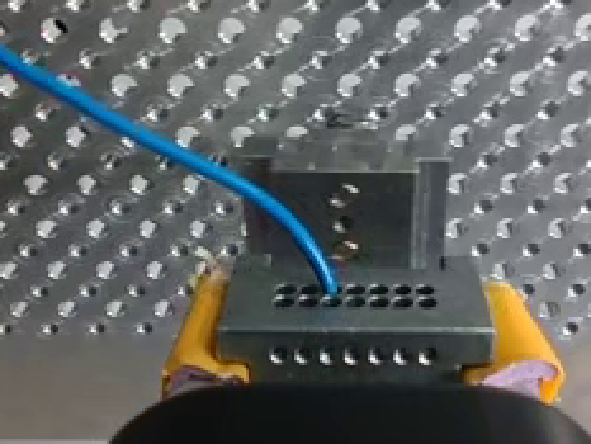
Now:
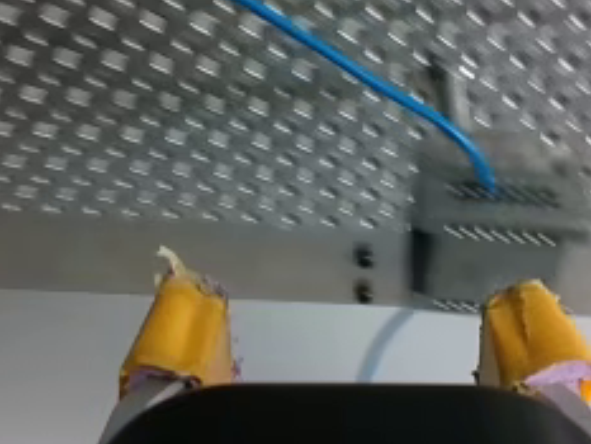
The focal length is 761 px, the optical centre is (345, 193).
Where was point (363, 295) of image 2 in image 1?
hidden
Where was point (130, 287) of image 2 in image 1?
[8, 428]
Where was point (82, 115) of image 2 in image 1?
out of view
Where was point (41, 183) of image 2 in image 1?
out of view
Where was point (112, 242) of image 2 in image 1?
out of view
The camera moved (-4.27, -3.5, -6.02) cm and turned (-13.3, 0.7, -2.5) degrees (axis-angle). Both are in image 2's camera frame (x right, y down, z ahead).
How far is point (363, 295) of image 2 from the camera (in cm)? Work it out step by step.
Match in image 1: hidden, so can't triangulate
Depth by eye ≈ 42.4 cm
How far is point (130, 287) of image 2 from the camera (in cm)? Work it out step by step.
Match in image 1: (8, 428)
Lens distortion: small
With the camera's turn undone = (8, 428) rotated by (13.3, -0.7, 2.5) degrees = (5, 231)
Shift in x = 5 - 130 = -125 px
Pixels from centre = 5 - 345 = -340 px
Depth = (focal length × move right - pixels from centre × move ahead) / shift = (761 × (-4.27) - (-340) × (-6.02)) / (-125) = (-3249.47 - 2046.8) / (-125) = -5296.27 / (-125) = 42.4 cm
